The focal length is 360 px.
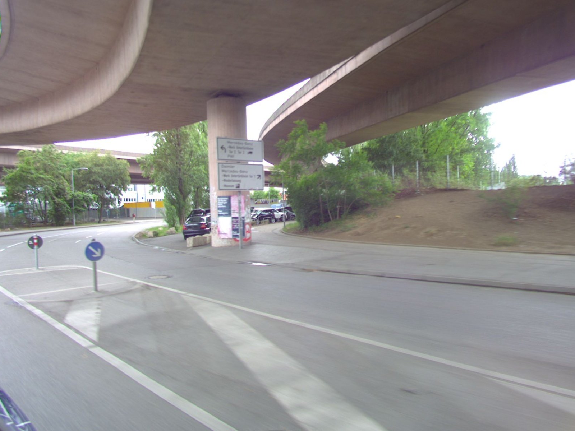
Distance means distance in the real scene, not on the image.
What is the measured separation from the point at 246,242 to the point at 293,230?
30.5ft

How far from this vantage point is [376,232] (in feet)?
56.9

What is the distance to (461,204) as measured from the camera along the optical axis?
1803cm

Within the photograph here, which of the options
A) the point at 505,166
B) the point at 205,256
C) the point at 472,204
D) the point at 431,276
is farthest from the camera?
the point at 505,166

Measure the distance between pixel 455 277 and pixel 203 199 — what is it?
5021cm

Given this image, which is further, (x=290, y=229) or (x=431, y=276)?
(x=290, y=229)

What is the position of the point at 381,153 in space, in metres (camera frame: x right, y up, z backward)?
(9.17, 5.85, -35.16)

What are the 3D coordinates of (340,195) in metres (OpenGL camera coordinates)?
(3.02, 1.12, -20.53)

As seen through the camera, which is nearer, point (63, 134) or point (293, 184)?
point (293, 184)

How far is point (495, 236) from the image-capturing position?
13.4 m

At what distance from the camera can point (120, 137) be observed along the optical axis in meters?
31.1

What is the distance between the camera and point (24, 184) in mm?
44619

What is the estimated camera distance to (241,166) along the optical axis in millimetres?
15895

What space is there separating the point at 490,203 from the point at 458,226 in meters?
3.13

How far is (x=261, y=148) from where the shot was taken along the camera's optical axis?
1643cm

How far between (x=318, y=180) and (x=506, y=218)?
36.4 ft

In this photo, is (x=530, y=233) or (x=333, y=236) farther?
(x=333, y=236)

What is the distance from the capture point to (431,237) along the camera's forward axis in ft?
48.4

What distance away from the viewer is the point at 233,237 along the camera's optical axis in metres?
16.9

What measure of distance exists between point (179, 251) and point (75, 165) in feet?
185

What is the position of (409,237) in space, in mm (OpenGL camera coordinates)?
(5169, -899, -15349)

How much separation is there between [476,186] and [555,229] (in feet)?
29.9

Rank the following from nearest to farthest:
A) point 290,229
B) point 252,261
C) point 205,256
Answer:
point 252,261, point 205,256, point 290,229
